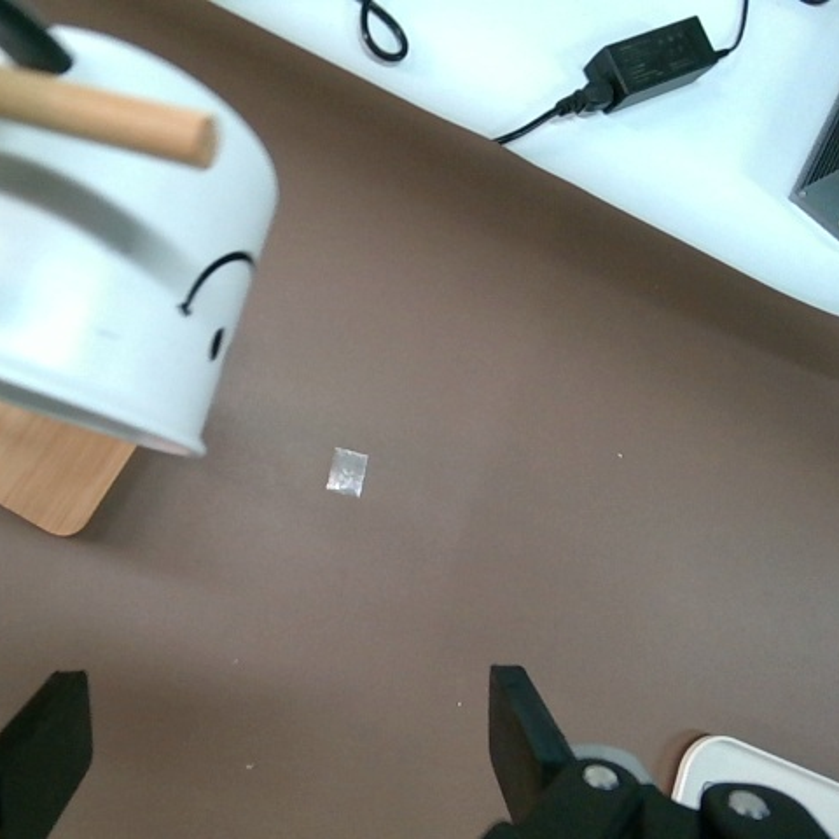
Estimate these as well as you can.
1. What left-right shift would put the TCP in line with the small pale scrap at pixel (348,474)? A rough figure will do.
The left/right displacement of the small pale scrap at pixel (348,474) relative to the tool tip is 2 centimeters right.
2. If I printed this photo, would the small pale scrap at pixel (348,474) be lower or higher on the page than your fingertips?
The small pale scrap at pixel (348,474) is higher in the photo.
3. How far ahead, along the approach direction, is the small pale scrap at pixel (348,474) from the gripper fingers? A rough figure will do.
Measured along the approach axis, the fingertips are short of the small pale scrap at pixel (348,474) by 30 centimeters.
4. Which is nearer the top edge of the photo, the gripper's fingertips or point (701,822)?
The gripper's fingertips are nearer the top of the photo than point (701,822).
